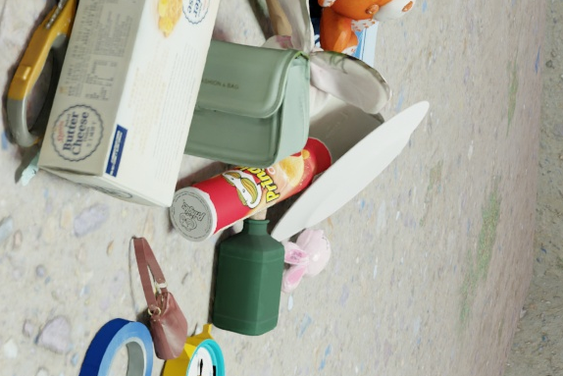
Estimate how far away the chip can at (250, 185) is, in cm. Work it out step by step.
Opposite edges: (171, 224), (328, 148)
Actual size parallel to the image plane ≈ 17.5 cm
Apparent size = √((328 - 171)² + (224 - 148)²) = 174 px
Focal length ≈ 900 px
Depth = focal length × actual size / apparent size = 900 × 17.5 / 174 = 90.5 cm
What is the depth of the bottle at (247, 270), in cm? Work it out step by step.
Opposite edges: (253, 219), (241, 334)
Actual size parallel to the image plane ≈ 12.3 cm
Apparent size = √((253 - 241)² + (334 - 219)²) = 116 px
Depth = focal length × actual size / apparent size = 900 × 12.3 / 116 = 95.4 cm
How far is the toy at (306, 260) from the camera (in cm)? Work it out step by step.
Opposite edges: (322, 230), (283, 291)
Actual size parallel to the image plane ≈ 9.0 cm
Apparent size = √((322 - 283)² + (291 - 230)²) = 72 px
Depth = focal length × actual size / apparent size = 900 × 9.0 / 72 = 112.5 cm
